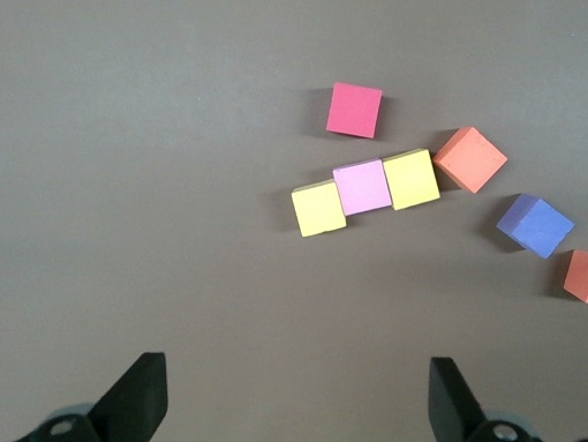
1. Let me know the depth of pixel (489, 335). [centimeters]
64.4 centimeters
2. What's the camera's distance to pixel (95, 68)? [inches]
24.9 inches
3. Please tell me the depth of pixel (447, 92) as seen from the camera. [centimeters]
59.3 centimeters
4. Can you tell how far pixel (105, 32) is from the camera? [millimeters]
622 millimeters
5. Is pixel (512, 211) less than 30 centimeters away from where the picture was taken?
no
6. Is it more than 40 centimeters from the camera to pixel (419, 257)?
yes
